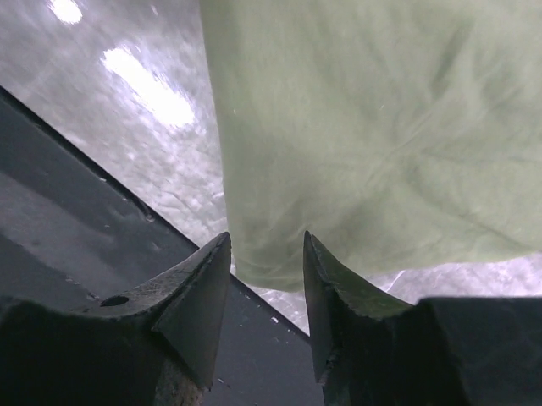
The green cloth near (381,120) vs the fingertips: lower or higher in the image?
higher
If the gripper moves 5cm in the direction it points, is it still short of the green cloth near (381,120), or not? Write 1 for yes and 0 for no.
1
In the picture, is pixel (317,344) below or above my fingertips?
below
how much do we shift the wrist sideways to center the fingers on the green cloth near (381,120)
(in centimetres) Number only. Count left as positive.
-6.2
